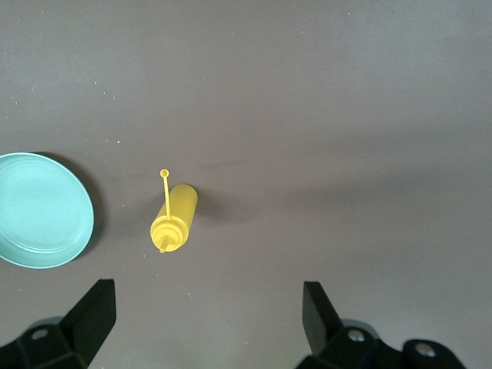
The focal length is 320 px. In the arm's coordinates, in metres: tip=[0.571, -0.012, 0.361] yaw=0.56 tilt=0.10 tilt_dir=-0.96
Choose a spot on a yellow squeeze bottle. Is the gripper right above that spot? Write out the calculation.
Yellow squeeze bottle: at (174, 218)
Where the gripper would land: (223, 160)
Offset right in the picture ≈ -0.058 m
Offset up in the picture ≈ -0.045 m
Picture right, in the arm's axes = (cos(yaw), sin(yaw)) = (cos(0.56), sin(0.56)) = (0.847, 0.531)
Picture up, in the arm's axes = (-sin(yaw), cos(yaw)) = (-0.531, 0.847)
Move = offset right * picture right + offset up * picture up = -0.058 * (0.847, 0.531) + (-0.045) * (-0.531, 0.847) = (-0.025, -0.069) m
Target = tip + move = (0.571, -0.012) + (-0.025, -0.069) = (0.546, -0.081) m
Distance to move = sqrt((-0.025)^2 + (-0.069)^2) = 0.073 m
Lined up (within 0.02 m)? 0.073 >= 0.02, so no
